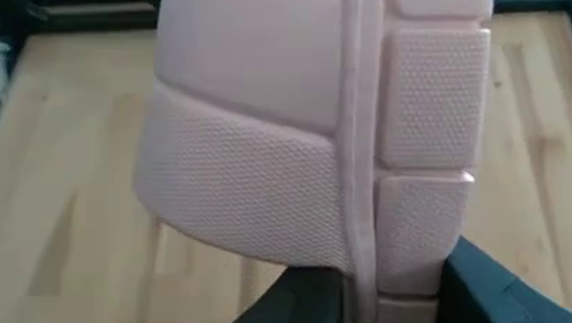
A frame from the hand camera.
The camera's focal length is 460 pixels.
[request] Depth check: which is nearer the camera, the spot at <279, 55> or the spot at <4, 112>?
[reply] the spot at <279, 55>
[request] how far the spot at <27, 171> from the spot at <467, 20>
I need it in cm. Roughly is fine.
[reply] 59 cm
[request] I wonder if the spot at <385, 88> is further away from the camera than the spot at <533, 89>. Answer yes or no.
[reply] no
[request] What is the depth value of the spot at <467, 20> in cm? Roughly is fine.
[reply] 7 cm
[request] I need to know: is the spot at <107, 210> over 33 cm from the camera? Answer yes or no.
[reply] yes
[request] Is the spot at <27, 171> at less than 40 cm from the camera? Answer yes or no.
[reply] no
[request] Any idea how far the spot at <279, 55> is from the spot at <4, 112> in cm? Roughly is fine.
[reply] 63 cm
